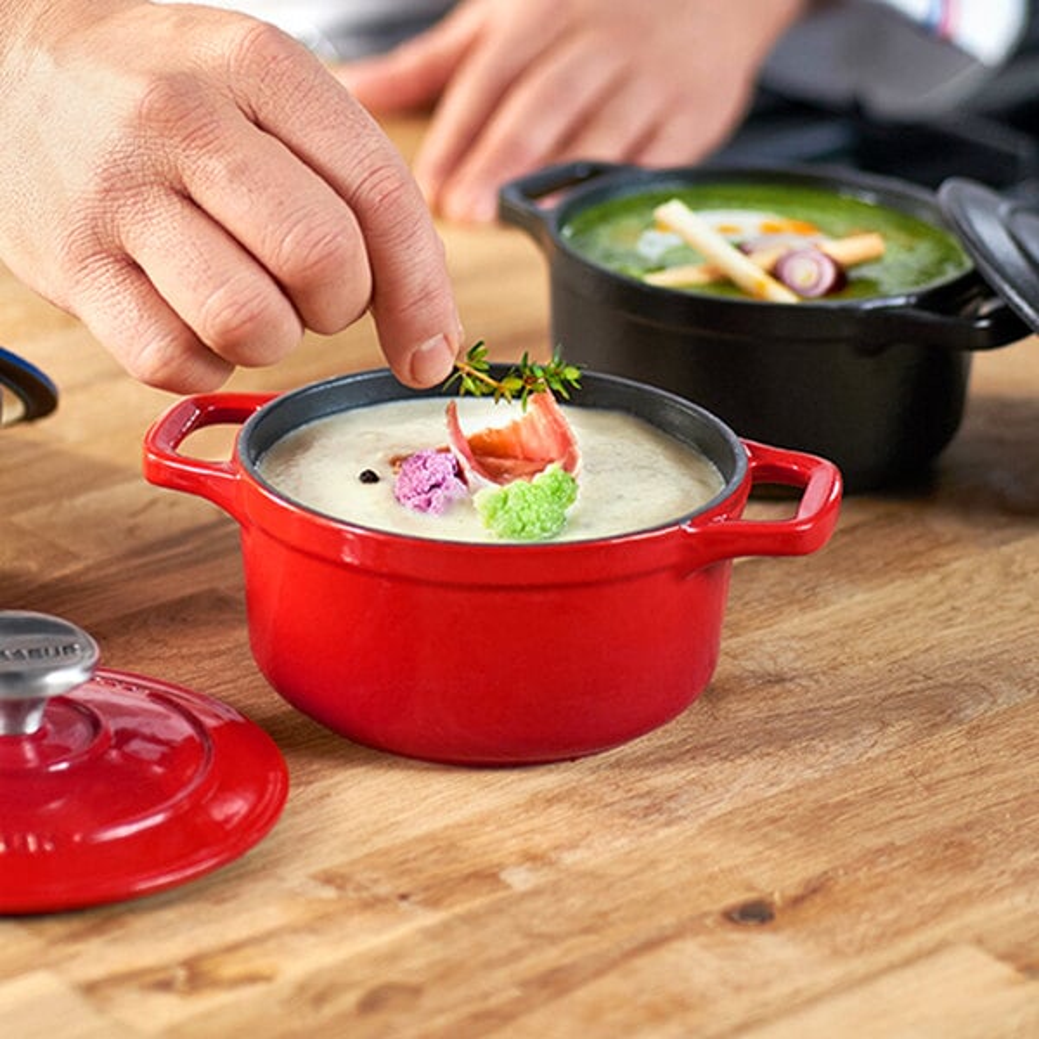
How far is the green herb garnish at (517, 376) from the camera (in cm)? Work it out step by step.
Edge pixels: (455, 365), (579, 387)
Real span: about 2.6 cm
Span in the image = sqrt((579 - 455)^2 + (387 - 365)^2) = 126 px
Focal length: about 3650 px
Depth = focal length * real span / span in the image = 3650 * 2.6 / 126 = 75.3 cm
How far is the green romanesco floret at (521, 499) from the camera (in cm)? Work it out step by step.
Edge pixels: (474, 500), (576, 500)
Real span: about 2.0 cm
Span in the image = 576 - 474 = 102 px
Depth = focal length * real span / span in the image = 3650 * 2.0 / 102 = 71.6 cm
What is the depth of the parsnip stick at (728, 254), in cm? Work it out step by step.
Edge pixels: (662, 204), (784, 303)
Real span: about 3.8 cm
Span in the image = sqrt((784 - 662)^2 + (303 - 204)^2) = 157 px
Depth = focal length * real span / span in the image = 3650 * 3.8 / 157 = 88.3 cm
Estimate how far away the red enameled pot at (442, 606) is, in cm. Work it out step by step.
Edge pixels: (144, 476), (840, 489)
Real span: about 13.8 cm
Span in the image = sqrt((840 - 144)^2 + (489 - 476)^2) = 696 px
Depth = focal length * real span / span in the image = 3650 * 13.8 / 696 = 72.4 cm
